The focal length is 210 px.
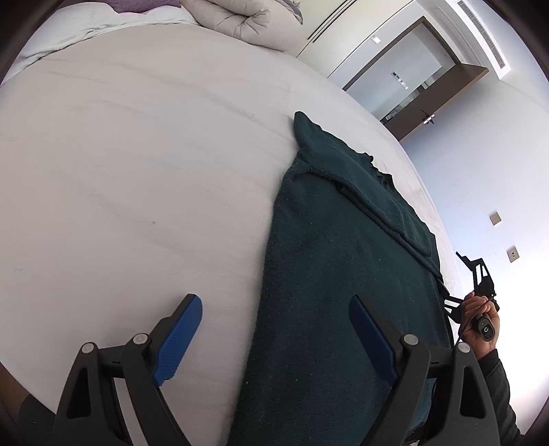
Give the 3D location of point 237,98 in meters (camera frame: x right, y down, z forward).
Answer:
(-0.059, -0.224, 0.281)

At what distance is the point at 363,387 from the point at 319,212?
0.191 metres

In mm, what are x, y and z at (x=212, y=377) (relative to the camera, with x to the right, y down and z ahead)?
(-38, 84, 104)

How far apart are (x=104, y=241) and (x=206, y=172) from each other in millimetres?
106

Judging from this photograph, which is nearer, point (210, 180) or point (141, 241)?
point (141, 241)

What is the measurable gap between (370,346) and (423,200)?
0.873 metres

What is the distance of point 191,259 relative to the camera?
13.4 cm

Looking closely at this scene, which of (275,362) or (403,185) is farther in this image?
(403,185)

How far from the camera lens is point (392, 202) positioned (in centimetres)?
37.3

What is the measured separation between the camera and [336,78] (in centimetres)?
210.3

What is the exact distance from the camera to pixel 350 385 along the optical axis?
14.4 cm

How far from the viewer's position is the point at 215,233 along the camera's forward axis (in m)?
0.154

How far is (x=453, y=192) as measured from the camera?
4.641 feet

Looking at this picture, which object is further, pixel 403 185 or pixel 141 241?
pixel 403 185

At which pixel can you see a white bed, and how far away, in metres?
(136,172), 0.136 metres

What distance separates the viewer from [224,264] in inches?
5.77

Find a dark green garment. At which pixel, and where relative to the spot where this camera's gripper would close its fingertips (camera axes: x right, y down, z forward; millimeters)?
(343,273), offset (70, 1, 75)

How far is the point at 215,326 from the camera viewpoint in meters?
0.122

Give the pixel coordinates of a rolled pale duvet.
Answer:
(246, 16)

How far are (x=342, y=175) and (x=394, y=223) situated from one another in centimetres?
14.1
